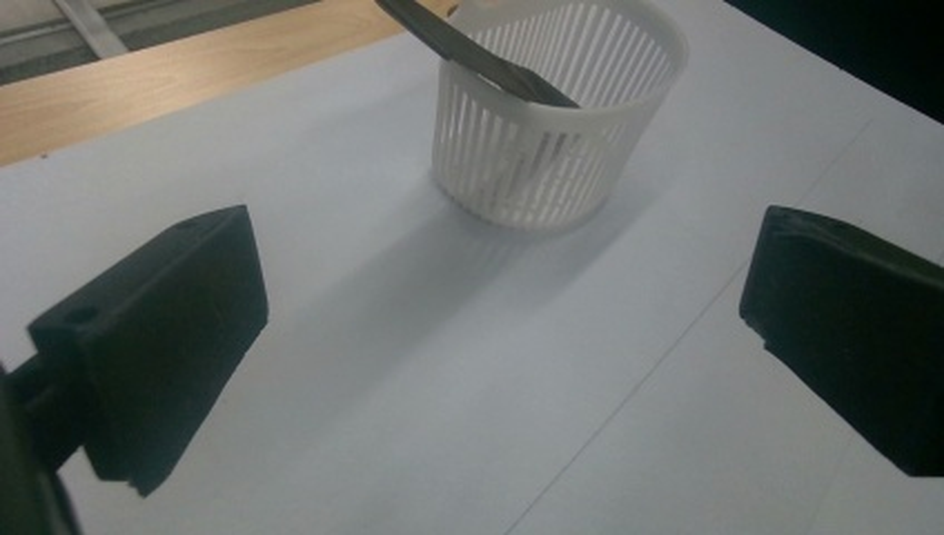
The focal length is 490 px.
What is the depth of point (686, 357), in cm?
25.6
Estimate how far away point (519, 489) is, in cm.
20.5
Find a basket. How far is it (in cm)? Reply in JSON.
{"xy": [528, 159], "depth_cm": 23.0}
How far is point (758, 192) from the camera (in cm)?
34.2
